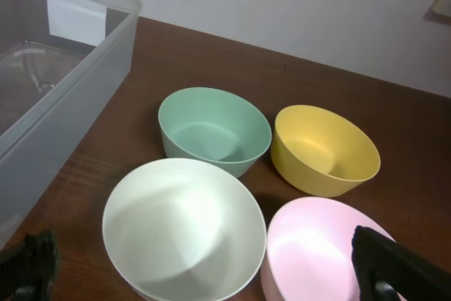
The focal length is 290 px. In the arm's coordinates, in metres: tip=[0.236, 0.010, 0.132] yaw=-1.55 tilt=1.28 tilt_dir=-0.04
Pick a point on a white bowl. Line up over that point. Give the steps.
White bowl: pixel (184, 224)
Going straight down, the gripper lands: below the picture
Offset right in the picture ≈ 0.015 m
Offset up in the picture ≈ 0.096 m
Picture right, in the arm's axes = (cos(yaw), sin(yaw)) = (cos(-1.55), sin(-1.55)) = (0.021, -1.000)
Picture up, in the arm's axes = (-sin(yaw), cos(yaw)) = (1.000, 0.021)
Move = offset right * picture right + offset up * picture up = 0.015 * (0.021, -1.000) + 0.096 * (1.000, 0.021) = (0.096, -0.013) m
Target = tip + move = (0.236, 0.010) + (0.096, -0.013) = (0.332, -0.003) m
Distance to move = sqrt(0.096^2 + (-0.013)^2) = 0.097 m
Lined up before the move (within 0.02 m)? 0.097 >= 0.02, so no
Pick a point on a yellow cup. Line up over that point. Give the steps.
Yellow cup: pixel (325, 158)
Going straight down, the gripper lands: below the picture
Offset right in the picture ≈ 0.192 m
Offset up in the picture ≈ 0.215 m
Picture right, in the arm's axes = (cos(yaw), sin(yaw)) = (cos(-1.55), sin(-1.55)) = (0.021, -1.000)
Picture up, in the arm's axes = (-sin(yaw), cos(yaw)) = (1.000, 0.021)
Move = offset right * picture right + offset up * picture up = 0.192 * (0.021, -1.000) + 0.215 * (1.000, 0.021) = (0.219, -0.187) m
Target = tip + move = (0.236, 0.010) + (0.219, -0.187) = (0.455, -0.177) m
Distance to move = sqrt(0.219^2 + (-0.187)^2) = 0.288 m
Lined up before the move (within 0.02 m)? 0.288 >= 0.02, so no
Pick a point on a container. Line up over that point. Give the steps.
Container: pixel (24, 39)
Going straight down, the gripper lands: below the picture
Offset right in the picture ≈ -0.234 m
Offset up in the picture ≈ 0.355 m
Picture right, in the arm's axes = (cos(yaw), sin(yaw)) = (cos(-1.55), sin(-1.55)) = (0.021, -1.000)
Picture up, in the arm's axes = (-sin(yaw), cos(yaw)) = (1.000, 0.021)
Move = offset right * picture right + offset up * picture up = -0.234 * (0.021, -1.000) + 0.355 * (1.000, 0.021) = (0.350, 0.241) m
Target = tip + move = (0.236, 0.010) + (0.350, 0.241) = (0.586, 0.251) m
Distance to move = sqrt(0.350^2 + 0.241^2) = 0.425 m
Lined up before the move (within 0.02 m)? 0.425 >= 0.02, so no
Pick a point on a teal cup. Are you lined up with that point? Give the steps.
Teal cup: pixel (216, 129)
Going straight down, the gripper lands: below the picture
Offset right in the picture ≈ 0.048 m
Offset up in the picture ≈ 0.232 m
Picture right, in the arm's axes = (cos(yaw), sin(yaw)) = (cos(-1.55), sin(-1.55)) = (0.021, -1.000)
Picture up, in the arm's axes = (-sin(yaw), cos(yaw)) = (1.000, 0.021)
Move = offset right * picture right + offset up * picture up = 0.048 * (0.021, -1.000) + 0.232 * (1.000, 0.021) = (0.233, -0.043) m
Target = tip + move = (0.236, 0.010) + (0.233, -0.043) = (0.469, -0.033) m
Distance to move = sqrt(0.233^2 + (-0.043)^2) = 0.237 m
Lined up (within 0.02 m)? 0.237 >= 0.02, so no
